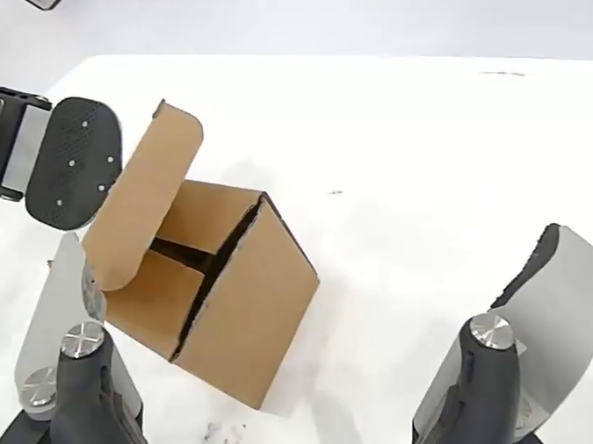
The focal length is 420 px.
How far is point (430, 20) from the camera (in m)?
1.538
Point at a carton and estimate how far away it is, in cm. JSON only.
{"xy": [205, 307], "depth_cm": 18.2}
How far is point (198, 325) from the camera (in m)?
0.180
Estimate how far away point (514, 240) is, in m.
0.221
